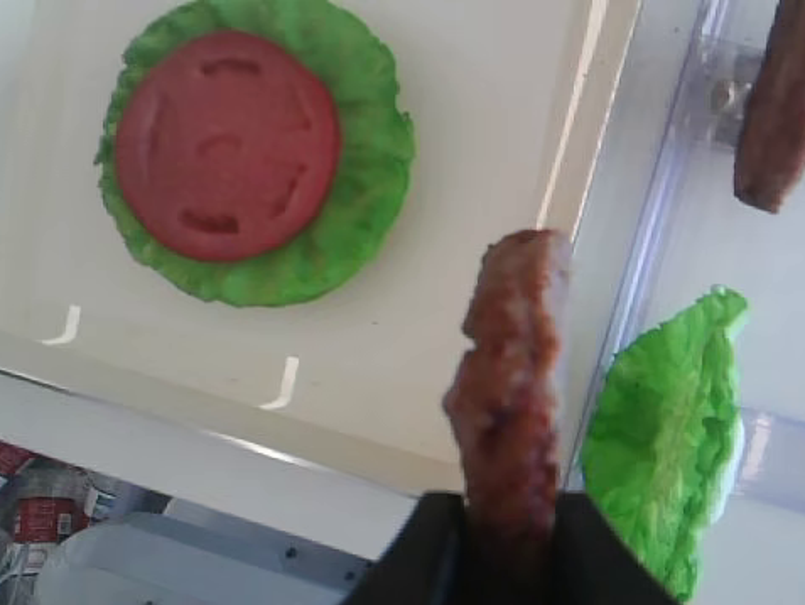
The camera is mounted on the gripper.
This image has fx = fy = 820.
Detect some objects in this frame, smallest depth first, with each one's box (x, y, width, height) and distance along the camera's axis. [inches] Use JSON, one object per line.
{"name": "green lettuce leaf", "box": [582, 289, 166, 313], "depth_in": 11.4}
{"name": "red tomato slice", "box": [115, 30, 226, 232], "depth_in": 11.9}
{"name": "green lettuce leaf", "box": [96, 0, 319, 306], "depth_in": 12.0}

